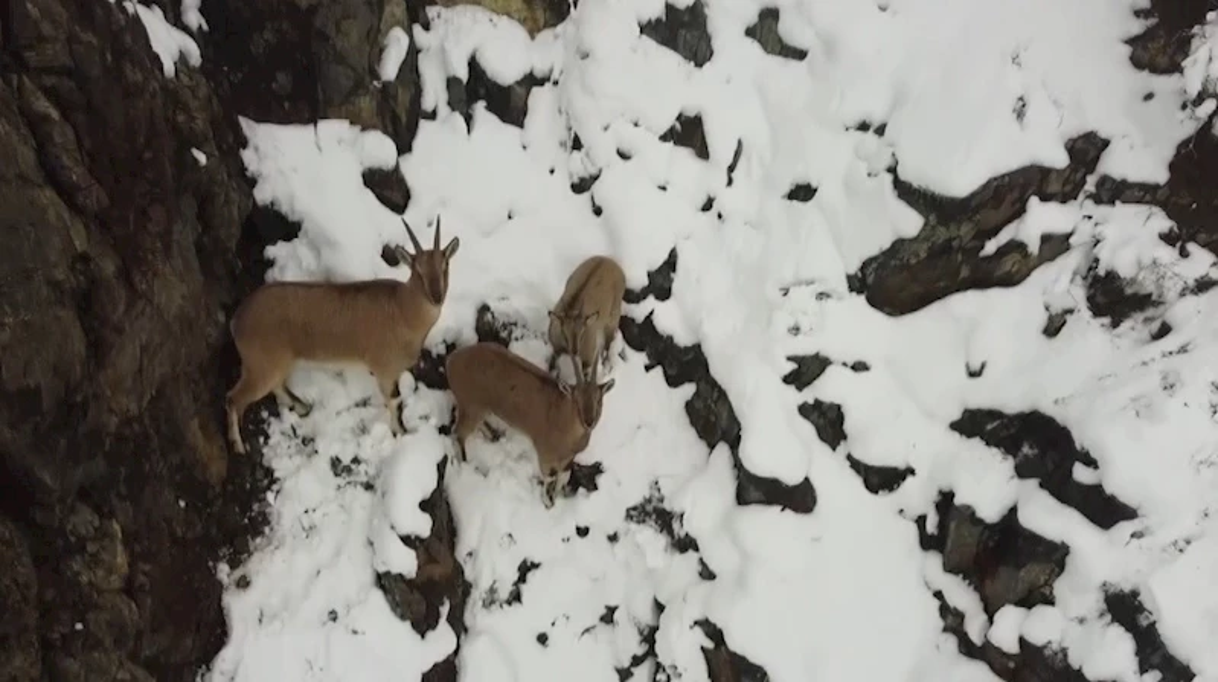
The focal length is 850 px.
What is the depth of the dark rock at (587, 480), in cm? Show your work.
Endpoints: (570, 472), (603, 472)
Actual size ≈ 27.9 cm
Size in the image = 603 − 570 = 33 px
Distance from the camera = focal length × actual size ÷ size in the image = 850 × 27.9 ÷ 33 = 718.6 cm
